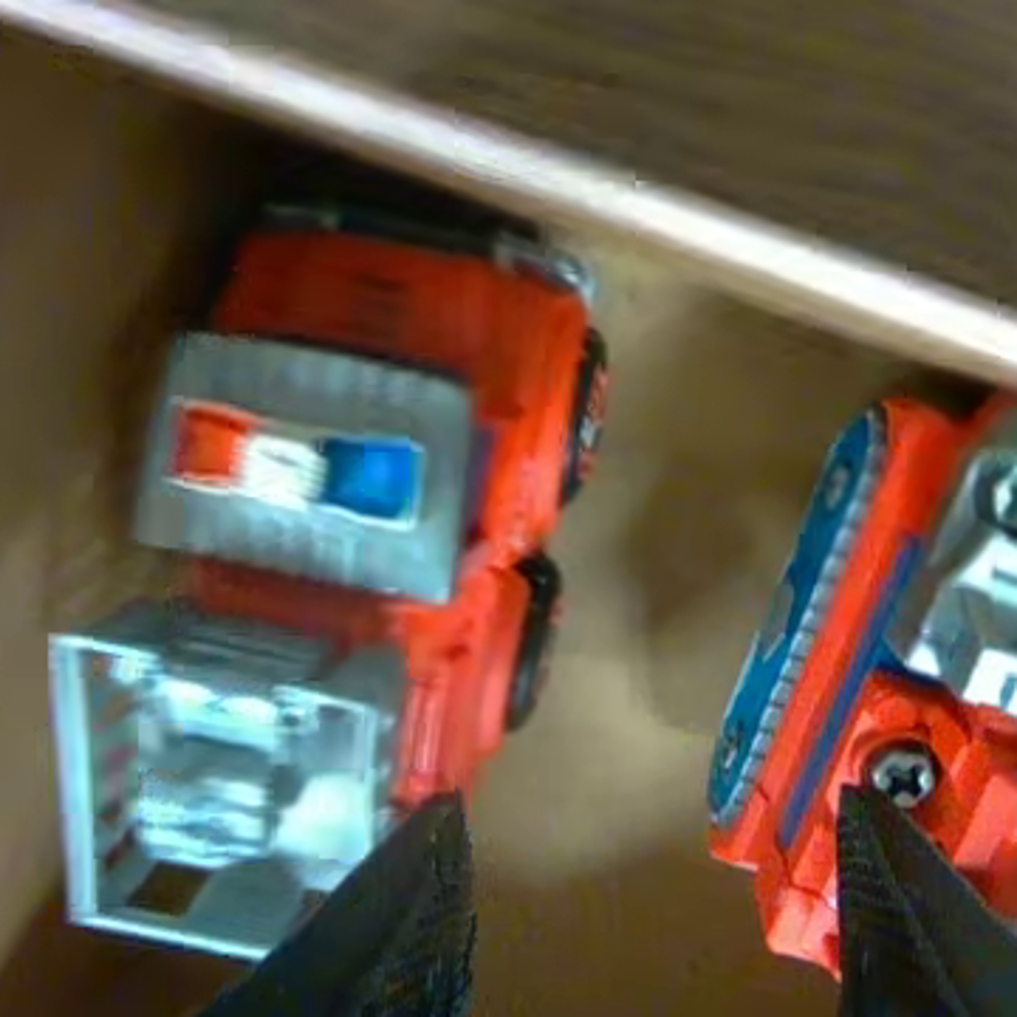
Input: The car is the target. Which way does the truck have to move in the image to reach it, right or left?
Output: Right
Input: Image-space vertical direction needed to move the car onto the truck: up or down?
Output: Up
